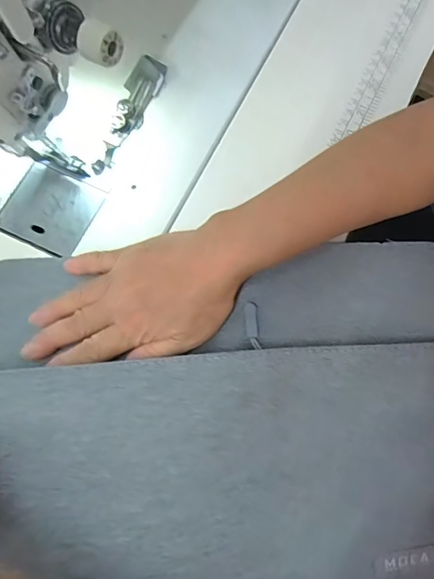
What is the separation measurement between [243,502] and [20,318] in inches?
7.70

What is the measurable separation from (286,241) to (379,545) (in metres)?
0.23

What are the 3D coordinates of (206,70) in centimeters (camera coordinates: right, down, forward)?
(-0.2, -17.9, 36.1)

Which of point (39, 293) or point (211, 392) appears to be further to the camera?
point (39, 293)

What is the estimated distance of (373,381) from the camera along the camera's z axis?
273mm

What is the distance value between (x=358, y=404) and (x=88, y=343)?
0.586 ft

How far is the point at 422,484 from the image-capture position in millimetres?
281

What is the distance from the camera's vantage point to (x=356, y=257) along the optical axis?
292 mm

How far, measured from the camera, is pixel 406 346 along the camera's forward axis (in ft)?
0.88

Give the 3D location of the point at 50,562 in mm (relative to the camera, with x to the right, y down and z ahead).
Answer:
(-90, 162, 291)

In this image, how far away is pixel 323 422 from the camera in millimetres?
279

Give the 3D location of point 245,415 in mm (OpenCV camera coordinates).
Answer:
(23, 81, 279)

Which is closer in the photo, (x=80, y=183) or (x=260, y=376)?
(x=260, y=376)

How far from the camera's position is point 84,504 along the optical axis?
0.28 metres

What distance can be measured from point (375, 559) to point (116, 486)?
7.26 inches

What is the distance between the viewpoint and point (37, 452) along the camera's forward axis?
0.29 metres

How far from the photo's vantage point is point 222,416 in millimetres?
279

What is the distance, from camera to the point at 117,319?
0.30m

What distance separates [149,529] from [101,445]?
58mm

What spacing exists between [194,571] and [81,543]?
69mm

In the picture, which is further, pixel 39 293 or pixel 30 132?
pixel 39 293
